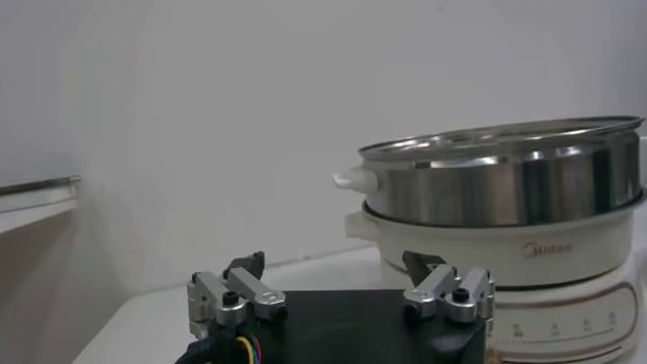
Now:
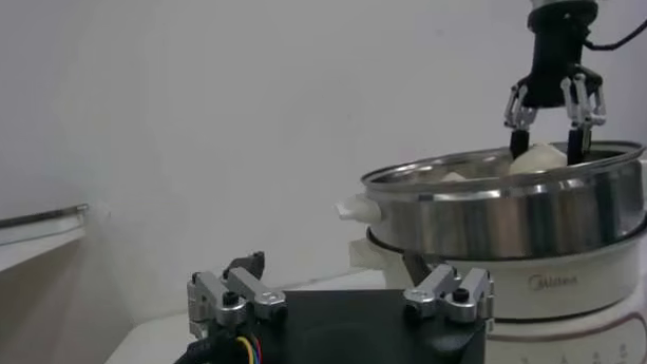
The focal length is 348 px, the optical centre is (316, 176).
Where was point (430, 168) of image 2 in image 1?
[427, 144]
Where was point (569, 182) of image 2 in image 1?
[566, 149]
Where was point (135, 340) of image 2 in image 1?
[128, 312]
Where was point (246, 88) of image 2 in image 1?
[242, 61]
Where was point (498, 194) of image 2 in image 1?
[495, 161]
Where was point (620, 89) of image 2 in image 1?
[619, 73]
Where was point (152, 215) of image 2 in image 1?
[146, 189]
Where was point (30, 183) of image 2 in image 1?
[20, 152]
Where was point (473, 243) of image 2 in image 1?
[469, 210]
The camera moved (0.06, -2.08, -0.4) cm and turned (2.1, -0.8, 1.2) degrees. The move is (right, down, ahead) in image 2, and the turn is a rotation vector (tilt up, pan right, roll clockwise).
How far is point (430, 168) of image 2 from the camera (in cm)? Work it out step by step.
In image 1: (427, 144)
Lens distortion: small
With the camera's turn undone = (427, 144) rotated by (-2.1, 0.8, -1.2) degrees = (431, 154)
Shift in y = 154 − 168 = -14 px
Pixels from centre = 154 − 176 = -22 px
Depth = (focal length × move down − pixels from centre × move ahead) / shift = (348 × (-2.08) − (-22) × (-0.4)) / (-14) = (-723.84 − 8.8) / (-14) = -732.64 / (-14) = 52.3 cm
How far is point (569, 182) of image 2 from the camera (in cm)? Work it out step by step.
In image 1: (566, 149)
Lens distortion: small
With the camera's turn undone = (566, 149) rotated by (-2.1, 0.8, -1.2) degrees = (572, 156)
Shift in y = 156 − 182 = -26 px
Pixels from centre = 156 − 176 = -20 px
Depth = (focal length × move down − pixels from centre × move ahead) / shift = (348 × (-2.08) − (-20) × (-0.4)) / (-26) = (-723.84 − 8) / (-26) = -731.84 / (-26) = 28.1 cm
